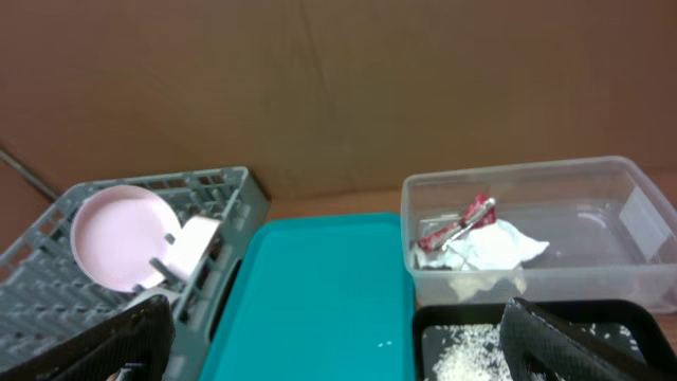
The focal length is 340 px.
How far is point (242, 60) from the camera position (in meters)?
0.55

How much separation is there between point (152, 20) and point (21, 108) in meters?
0.44

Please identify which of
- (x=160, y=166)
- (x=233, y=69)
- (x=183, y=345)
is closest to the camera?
(x=183, y=345)

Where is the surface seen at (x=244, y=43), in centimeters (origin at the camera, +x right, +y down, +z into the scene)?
(-13.9, -22.3, 52.6)

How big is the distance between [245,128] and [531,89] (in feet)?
1.58

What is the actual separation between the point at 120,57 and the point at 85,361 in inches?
26.16

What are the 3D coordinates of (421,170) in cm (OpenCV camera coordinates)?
(16.2, -3.4, 64.7)

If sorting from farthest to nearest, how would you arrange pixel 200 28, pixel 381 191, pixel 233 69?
pixel 381 191 > pixel 233 69 > pixel 200 28

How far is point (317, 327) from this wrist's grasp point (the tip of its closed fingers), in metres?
0.45

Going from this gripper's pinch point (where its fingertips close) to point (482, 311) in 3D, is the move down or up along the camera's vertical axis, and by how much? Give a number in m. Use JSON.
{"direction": "down", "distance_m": 0.124}

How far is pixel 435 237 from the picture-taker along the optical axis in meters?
0.54

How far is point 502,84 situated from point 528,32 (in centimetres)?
7.6

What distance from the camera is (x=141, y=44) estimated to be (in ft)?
1.83

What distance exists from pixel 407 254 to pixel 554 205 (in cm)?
28.1

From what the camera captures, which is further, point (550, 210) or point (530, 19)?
point (550, 210)

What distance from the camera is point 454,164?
0.62 m

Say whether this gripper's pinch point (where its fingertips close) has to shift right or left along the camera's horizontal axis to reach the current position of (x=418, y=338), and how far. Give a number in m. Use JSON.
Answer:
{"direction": "right", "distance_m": 0.111}

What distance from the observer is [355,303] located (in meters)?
0.52

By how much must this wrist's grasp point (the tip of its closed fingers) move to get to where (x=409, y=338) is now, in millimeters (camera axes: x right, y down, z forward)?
(100, 164, 363)

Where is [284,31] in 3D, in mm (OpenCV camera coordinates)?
(-76, -232, 503)

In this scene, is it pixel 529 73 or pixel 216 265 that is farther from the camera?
pixel 216 265

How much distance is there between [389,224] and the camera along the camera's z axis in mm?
616

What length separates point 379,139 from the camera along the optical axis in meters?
0.61

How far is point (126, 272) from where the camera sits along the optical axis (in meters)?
0.56

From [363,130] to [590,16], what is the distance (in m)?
0.34

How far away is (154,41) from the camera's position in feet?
1.81

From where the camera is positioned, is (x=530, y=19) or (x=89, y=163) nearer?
(x=530, y=19)
